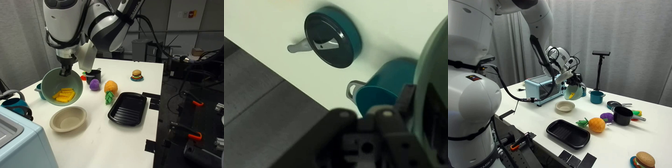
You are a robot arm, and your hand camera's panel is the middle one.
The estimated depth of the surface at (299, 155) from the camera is 10.1 cm.
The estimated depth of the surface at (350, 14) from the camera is 47.5 cm.
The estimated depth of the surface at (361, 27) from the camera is 48.0 cm.
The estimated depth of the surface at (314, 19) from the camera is 50.3 cm.
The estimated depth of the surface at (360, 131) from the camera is 11.5 cm.
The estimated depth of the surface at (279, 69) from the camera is 80.2 cm.
